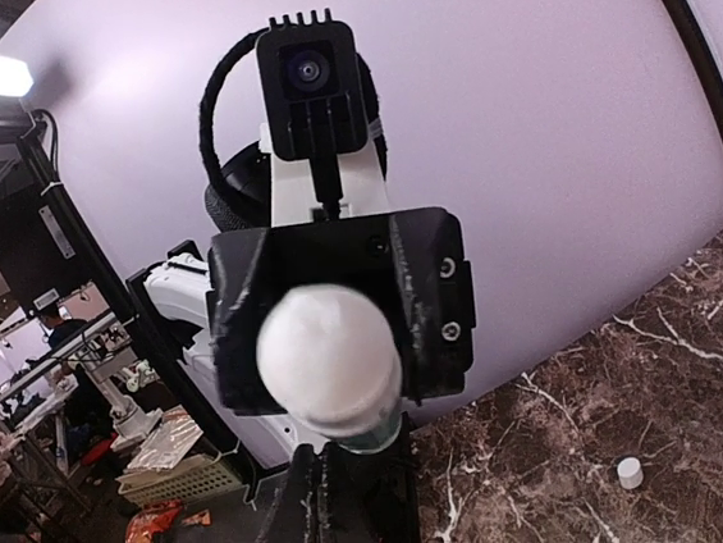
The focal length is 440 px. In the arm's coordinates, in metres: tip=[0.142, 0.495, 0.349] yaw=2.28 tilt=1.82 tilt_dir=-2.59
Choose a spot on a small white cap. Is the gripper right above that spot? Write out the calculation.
Small white cap: pixel (630, 473)
Spot straight below the gripper: below the picture
Offset right in the picture ≈ 0.148 m
Offset up in the picture ≈ 0.173 m
Picture right, in the arm's axes = (cos(yaw), sin(yaw)) = (cos(2.28), sin(2.28)) = (-0.651, 0.759)
Picture up, in the arm's axes = (-sin(yaw), cos(yaw)) = (-0.759, -0.651)
Move = offset right × picture right + offset up × picture up = 0.148 × (-0.651, 0.759) + 0.173 × (-0.759, -0.651) = (-0.228, 0.000) m
New position = tip + move = (0.142, 0.495) + (-0.228, 0.000) = (-0.086, 0.495) m
Distance to move = √((-0.228)² + 0.000²) = 0.228 m
Lined up (within 0.02 m)? 0.228 ≥ 0.02, so no
